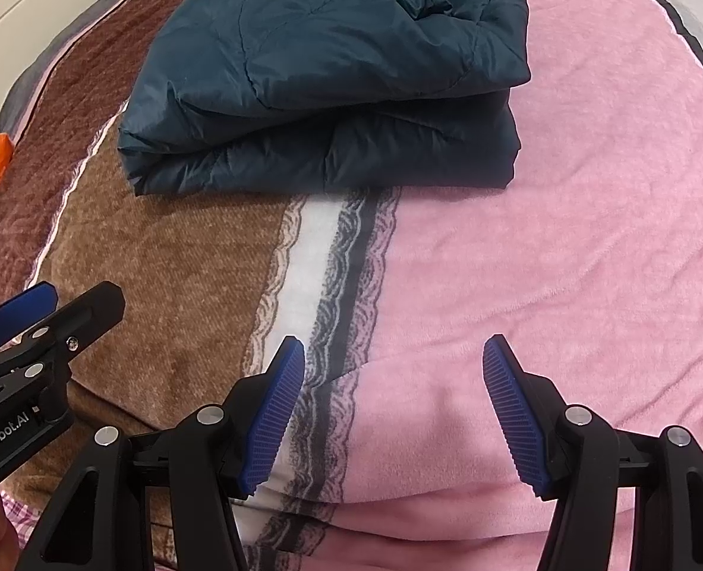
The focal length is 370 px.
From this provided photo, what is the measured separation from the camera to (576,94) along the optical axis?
244mm

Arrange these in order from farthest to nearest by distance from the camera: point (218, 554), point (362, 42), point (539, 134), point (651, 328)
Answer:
1. point (539, 134)
2. point (651, 328)
3. point (362, 42)
4. point (218, 554)

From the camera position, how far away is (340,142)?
0.699 ft

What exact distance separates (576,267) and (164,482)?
231mm

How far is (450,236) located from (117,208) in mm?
284

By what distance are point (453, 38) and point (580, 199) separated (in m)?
0.14

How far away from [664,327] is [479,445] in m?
0.14

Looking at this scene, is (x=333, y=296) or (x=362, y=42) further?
(x=333, y=296)

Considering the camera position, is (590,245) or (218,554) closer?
(218,554)

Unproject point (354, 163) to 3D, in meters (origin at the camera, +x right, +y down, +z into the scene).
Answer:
(0.001, -0.073, 0.216)

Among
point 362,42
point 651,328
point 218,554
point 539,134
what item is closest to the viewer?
point 218,554

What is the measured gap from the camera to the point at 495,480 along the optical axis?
174 mm

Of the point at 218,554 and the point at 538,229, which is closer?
the point at 218,554

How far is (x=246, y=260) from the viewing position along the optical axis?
24.0 cm

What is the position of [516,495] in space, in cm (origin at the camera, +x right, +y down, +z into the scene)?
(8.8, 12.1, 17.0)

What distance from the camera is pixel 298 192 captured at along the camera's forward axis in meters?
0.24

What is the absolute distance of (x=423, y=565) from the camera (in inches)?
6.91

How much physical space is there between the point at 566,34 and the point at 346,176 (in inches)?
11.87

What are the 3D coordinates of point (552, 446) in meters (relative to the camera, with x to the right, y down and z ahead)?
(0.041, 0.035, 0.065)

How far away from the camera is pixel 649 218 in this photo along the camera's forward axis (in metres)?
0.20

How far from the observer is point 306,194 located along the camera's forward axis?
0.25 meters

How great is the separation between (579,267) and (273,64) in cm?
21.2

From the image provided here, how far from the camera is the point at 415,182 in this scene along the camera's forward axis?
0.23m
